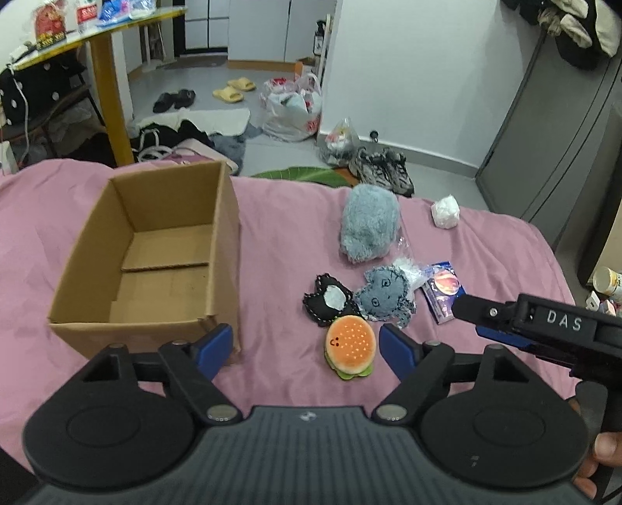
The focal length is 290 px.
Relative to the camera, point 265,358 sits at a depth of 27.3 centimetres.
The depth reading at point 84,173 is 39.7 centimetres.
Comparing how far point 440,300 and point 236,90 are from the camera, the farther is point 236,90.
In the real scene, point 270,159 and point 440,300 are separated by 110.1 centimetres, point to point.
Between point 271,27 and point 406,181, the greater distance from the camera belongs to point 271,27.
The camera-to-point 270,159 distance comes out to 124.4 centimetres.
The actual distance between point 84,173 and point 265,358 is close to 46.3 centimetres.
